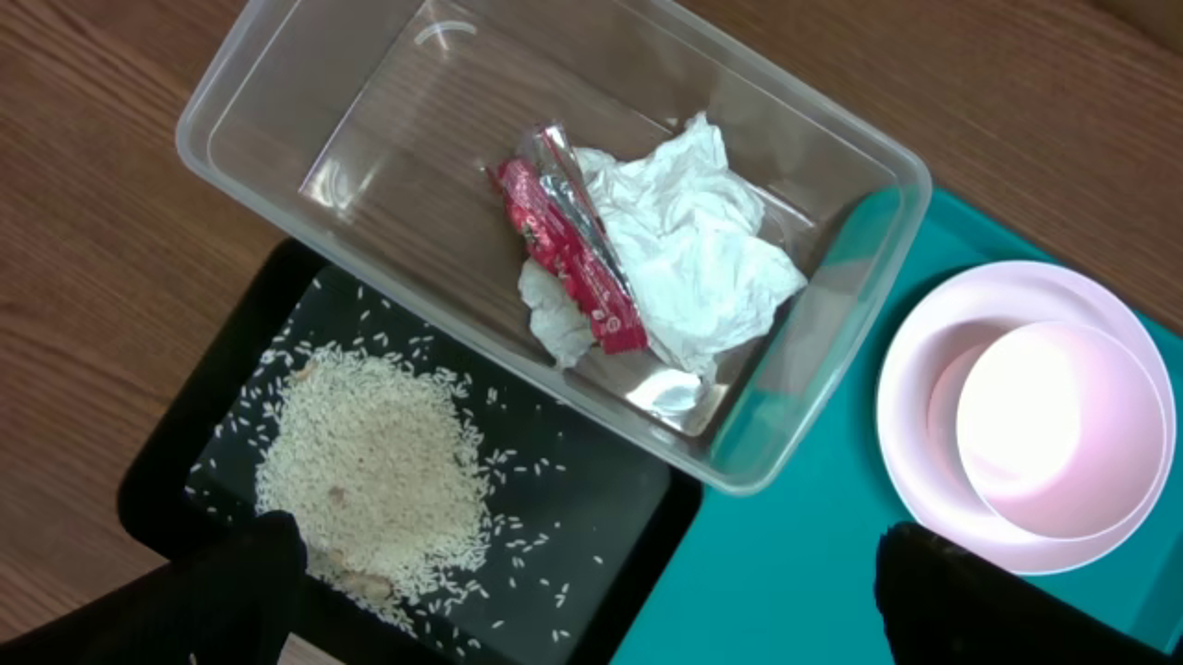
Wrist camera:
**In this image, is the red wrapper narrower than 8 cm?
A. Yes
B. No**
A. Yes

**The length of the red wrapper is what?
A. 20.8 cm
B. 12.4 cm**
B. 12.4 cm

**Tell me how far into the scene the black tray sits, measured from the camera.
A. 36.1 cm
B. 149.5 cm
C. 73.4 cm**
A. 36.1 cm

